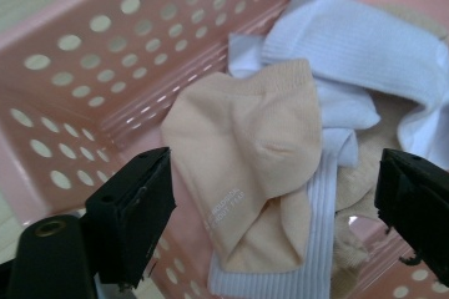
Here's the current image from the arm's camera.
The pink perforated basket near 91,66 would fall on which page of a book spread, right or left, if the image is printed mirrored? Right.
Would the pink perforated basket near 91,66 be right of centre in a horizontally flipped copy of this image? Yes.
